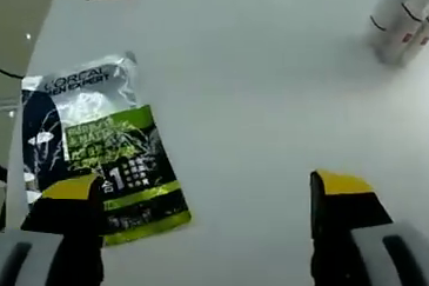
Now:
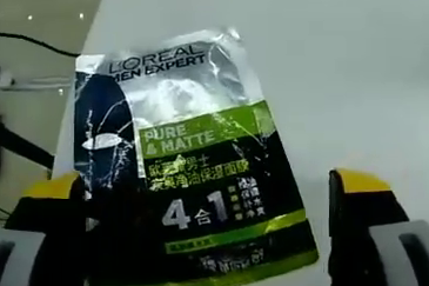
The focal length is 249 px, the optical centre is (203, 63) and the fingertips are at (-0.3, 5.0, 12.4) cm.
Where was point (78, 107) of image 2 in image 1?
[24, 115]
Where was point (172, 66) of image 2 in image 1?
[86, 83]
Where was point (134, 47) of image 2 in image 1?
[62, 70]
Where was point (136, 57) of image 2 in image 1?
[63, 77]
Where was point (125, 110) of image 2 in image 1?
[55, 115]
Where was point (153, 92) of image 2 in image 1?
[74, 102]
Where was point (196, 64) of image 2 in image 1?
[103, 81]
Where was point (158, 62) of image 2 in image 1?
[77, 81]
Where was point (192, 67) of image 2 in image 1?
[100, 83]
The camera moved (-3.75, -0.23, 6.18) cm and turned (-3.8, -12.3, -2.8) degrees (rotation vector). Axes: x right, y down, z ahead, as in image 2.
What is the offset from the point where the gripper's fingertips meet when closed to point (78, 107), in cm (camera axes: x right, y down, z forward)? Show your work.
In image 1: (24, 115)
Lens distortion: too large to triangulate
Depth ≈ 14.4 cm
Right of the camera ≈ -8.1 cm
Down from the camera ≈ 2.9 cm
From the fingertips = (right, down, depth) - fingertips = (-8.1, 2.9, 14.4) - (-0.3, 5.0, 12.4) = (-7.8, -2.1, 2.0) cm
Between the fingers? no
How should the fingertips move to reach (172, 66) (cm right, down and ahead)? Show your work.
In image 1: (86, 83)
Lens distortion: too large to triangulate
Depth ≈ 15.8 cm
Right of the camera = (x - centre x) * depth / focal length = (172 - 203) * 15.8 / 249 = -2.0 cm
Down from the camera = (y - centre y) * depth / focal length = (66 - 63) * 15.8 / 249 = 0.2 cm
From the fingertips = (right, down, depth) - fingertips = (-2.0, 0.2, 15.8) - (-0.3, 5.0, 12.4) = (-1.7, -4.8, 3.4) cm
Between the fingers? no
